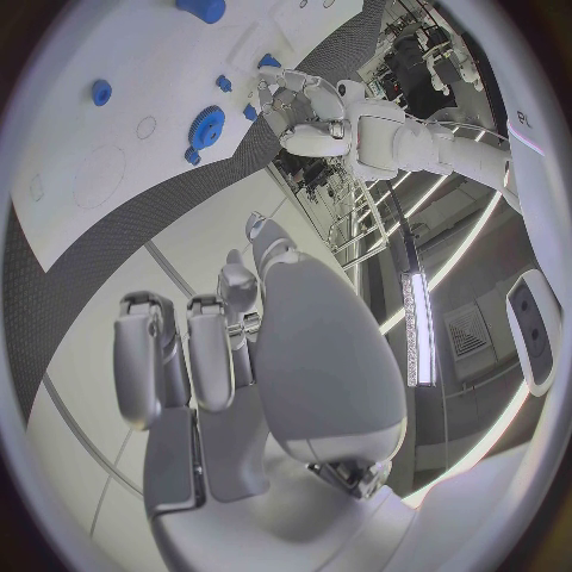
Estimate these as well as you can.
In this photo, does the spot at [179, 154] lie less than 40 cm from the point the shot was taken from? yes
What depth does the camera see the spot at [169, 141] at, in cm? 14.8 cm
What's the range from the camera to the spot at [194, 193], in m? 0.344 m
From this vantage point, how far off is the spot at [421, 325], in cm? 48.4 cm
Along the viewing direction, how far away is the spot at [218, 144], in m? 0.259 m
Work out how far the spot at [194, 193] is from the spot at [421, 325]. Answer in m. 0.838 m
